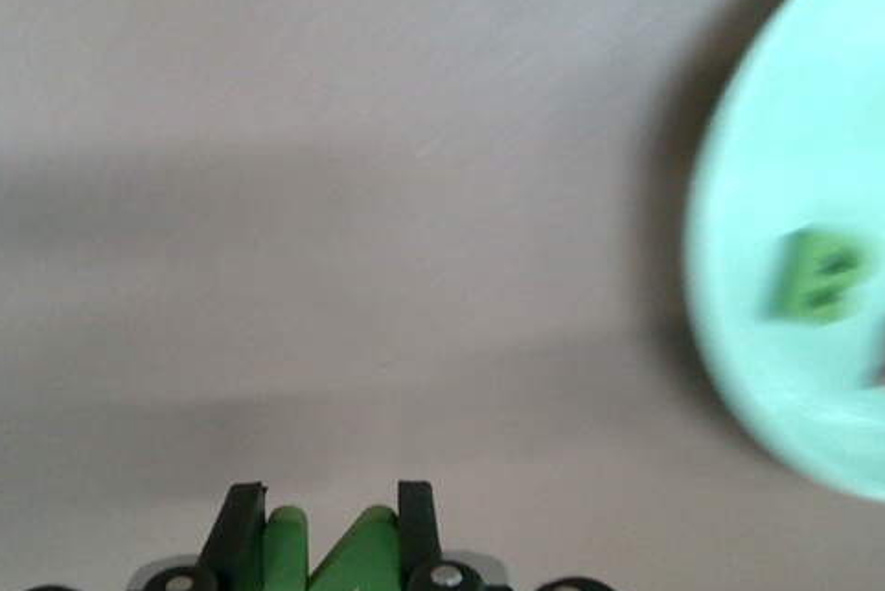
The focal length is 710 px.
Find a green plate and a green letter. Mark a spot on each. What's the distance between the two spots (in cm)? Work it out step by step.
Green plate: at (823, 212), depth ≈ 23.5 cm
Green letter: at (827, 262), depth ≈ 23.3 cm
Offset in the image plane ≈ 1.7 cm
Depth offset = 23.5 − 23.3 = 0.2 cm
Total distance = √(offset in the image plane² + depth offset²) = √(1.7² + 0.2²) = 1.7 cm
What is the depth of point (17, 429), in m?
0.242
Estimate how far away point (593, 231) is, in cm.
23.5
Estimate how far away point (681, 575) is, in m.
0.267
